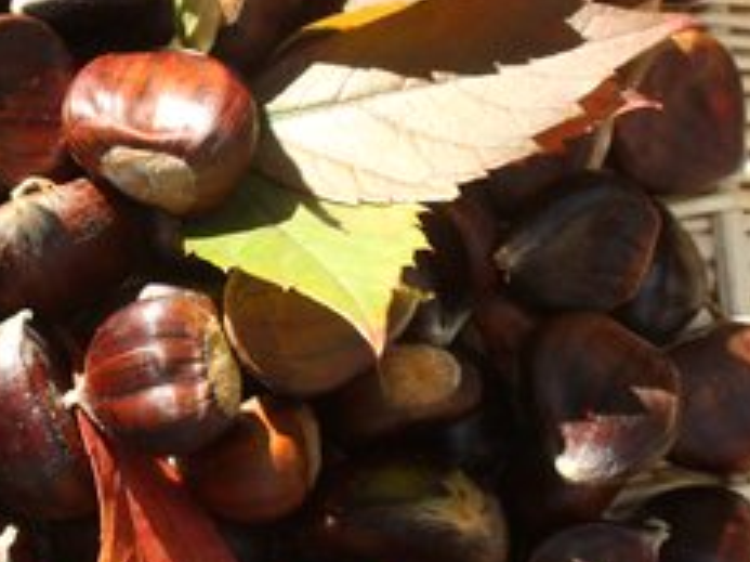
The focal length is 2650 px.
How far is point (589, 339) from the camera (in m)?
0.454
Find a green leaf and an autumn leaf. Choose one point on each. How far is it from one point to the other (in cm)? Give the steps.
Green leaf: at (313, 248), depth ≈ 41.9 cm
Autumn leaf: at (439, 89), depth ≈ 43.3 cm
Gap in the image plane ≈ 3.4 cm
Depth gap = 43.3 − 41.9 = 1.4 cm
Distance = √(gap in the image plane² + depth gap²) = √(3.4² + 1.4²) = 3.7 cm
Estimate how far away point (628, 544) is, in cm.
44.9
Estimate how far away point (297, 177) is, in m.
0.435
